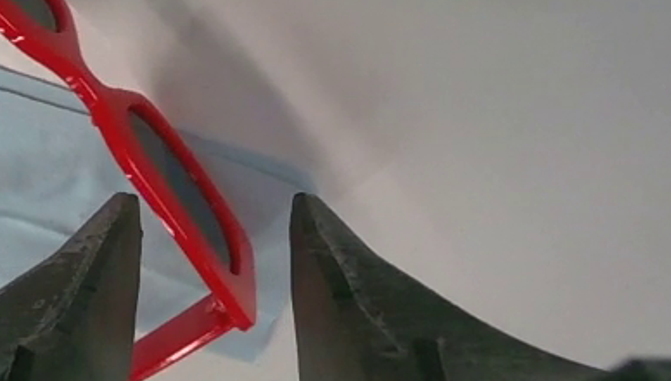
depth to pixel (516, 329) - 24.6 centimetres
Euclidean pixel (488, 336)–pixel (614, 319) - 17.7 centimetres
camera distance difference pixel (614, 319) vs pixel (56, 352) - 17.4 centimetres
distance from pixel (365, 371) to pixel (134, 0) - 14.1 centimetres
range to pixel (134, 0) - 18.6 centimetres
